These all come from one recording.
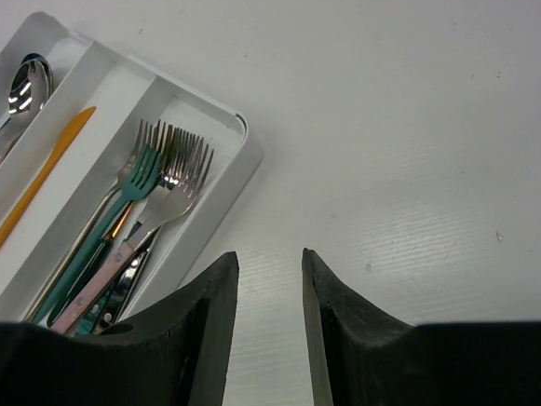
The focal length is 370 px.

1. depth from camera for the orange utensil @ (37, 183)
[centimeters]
From the viewpoint of this photo, the orange utensil @ (37, 183) is 34 cm away.
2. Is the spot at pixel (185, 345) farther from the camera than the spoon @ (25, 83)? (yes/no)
no
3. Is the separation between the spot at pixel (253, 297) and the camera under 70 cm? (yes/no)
yes
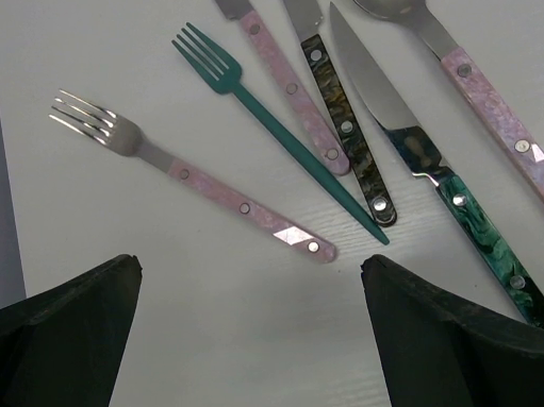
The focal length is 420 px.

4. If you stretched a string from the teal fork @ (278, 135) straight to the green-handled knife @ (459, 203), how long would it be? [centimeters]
The real-world distance between the teal fork @ (278, 135) and the green-handled knife @ (459, 203) is approximately 10 cm.
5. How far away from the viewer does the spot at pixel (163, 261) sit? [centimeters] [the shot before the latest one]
The spot at pixel (163, 261) appears at a camera distance of 26 cm.
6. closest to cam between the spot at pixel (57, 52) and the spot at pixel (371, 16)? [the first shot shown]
Between the spot at pixel (57, 52) and the spot at pixel (371, 16), the one that comes first in depth is the spot at pixel (371, 16).
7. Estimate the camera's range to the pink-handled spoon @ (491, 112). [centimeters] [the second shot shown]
The camera sees the pink-handled spoon @ (491, 112) at a depth of 20 cm.
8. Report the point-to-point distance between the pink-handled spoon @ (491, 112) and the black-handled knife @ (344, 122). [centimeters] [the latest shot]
The pink-handled spoon @ (491, 112) and the black-handled knife @ (344, 122) are 7 cm apart.
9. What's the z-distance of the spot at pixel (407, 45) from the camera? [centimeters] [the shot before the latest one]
The range from the camera to the spot at pixel (407, 45) is 30 cm.
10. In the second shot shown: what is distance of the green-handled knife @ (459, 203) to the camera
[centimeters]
The depth of the green-handled knife @ (459, 203) is 21 cm.
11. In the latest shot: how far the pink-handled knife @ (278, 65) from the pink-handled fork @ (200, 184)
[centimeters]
distance from the pink-handled knife @ (278, 65) to the pink-handled fork @ (200, 184) is roughly 8 cm
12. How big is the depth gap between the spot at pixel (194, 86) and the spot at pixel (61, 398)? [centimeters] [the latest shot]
The additional distance from the camera to the spot at pixel (194, 86), beyond the spot at pixel (61, 398), is 18 cm.
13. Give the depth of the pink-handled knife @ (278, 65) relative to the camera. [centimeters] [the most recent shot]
Seen from the camera, the pink-handled knife @ (278, 65) lies at a depth of 24 cm.
